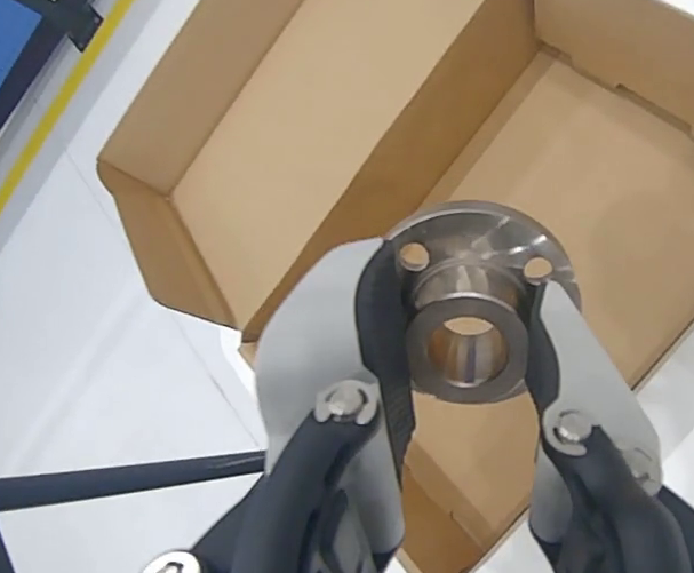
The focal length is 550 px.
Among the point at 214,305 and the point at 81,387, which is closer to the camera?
the point at 214,305

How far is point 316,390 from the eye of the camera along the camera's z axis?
0.102 metres

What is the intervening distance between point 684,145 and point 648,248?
6.8 centimetres

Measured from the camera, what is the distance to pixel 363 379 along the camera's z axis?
0.333 feet

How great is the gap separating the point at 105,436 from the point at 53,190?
2.459 feet

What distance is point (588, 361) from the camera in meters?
0.100

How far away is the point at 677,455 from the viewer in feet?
0.893

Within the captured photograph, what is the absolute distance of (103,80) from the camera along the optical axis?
165.6cm

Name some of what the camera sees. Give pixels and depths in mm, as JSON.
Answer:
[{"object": "flanged metal bushing", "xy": [467, 344], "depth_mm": 134}]

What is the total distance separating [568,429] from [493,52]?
0.329 m

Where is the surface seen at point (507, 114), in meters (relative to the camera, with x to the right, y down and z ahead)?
(0.112, -0.121, 0.376)

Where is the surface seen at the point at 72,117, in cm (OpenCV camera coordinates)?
(-79.0, -48.9, 170.2)

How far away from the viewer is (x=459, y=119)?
1.223ft

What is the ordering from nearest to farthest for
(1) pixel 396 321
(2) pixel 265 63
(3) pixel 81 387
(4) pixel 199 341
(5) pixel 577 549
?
(5) pixel 577 549 < (1) pixel 396 321 < (2) pixel 265 63 < (4) pixel 199 341 < (3) pixel 81 387

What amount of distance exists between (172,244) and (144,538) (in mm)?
1061

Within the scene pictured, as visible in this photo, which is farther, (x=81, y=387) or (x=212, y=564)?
(x=81, y=387)

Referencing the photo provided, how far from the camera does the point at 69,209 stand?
5.327 feet

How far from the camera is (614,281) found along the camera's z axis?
0.311m
